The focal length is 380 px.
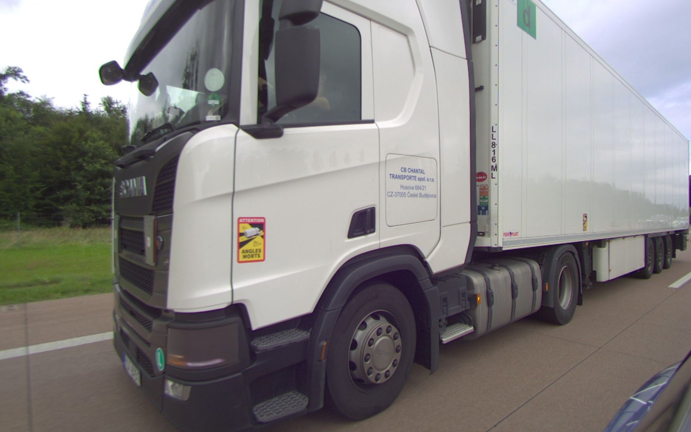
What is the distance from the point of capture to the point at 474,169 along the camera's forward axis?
11.9 feet

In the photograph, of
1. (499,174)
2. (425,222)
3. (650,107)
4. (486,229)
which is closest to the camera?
(425,222)

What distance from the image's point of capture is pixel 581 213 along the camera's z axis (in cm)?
538

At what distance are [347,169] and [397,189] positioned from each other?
0.51 m

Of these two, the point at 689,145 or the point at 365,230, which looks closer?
the point at 365,230

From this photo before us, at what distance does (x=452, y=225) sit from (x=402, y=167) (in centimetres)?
79

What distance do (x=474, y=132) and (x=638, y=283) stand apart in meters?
7.22

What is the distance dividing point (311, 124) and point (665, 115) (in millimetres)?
10836

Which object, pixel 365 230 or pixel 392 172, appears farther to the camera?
pixel 392 172

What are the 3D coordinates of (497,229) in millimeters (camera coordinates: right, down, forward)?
(1631, 134, 4074)

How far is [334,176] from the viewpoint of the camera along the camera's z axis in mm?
2558

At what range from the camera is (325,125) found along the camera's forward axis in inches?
99.3

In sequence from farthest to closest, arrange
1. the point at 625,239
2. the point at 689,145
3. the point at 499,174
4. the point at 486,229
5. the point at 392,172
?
the point at 689,145 > the point at 625,239 > the point at 499,174 > the point at 486,229 > the point at 392,172

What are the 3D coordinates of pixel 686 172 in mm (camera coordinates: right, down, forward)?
(10335, -1277, 11575)

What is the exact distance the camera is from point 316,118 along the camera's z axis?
256 cm

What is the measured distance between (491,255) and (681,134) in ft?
34.4

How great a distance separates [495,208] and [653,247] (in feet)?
24.6

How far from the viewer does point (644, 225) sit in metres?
7.88

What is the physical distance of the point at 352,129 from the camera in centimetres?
260

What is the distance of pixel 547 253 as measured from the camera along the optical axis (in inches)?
201

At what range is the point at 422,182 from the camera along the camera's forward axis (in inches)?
123

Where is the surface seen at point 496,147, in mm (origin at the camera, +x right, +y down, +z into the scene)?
(1648, -721, 4115)

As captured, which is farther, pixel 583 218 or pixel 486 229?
pixel 583 218
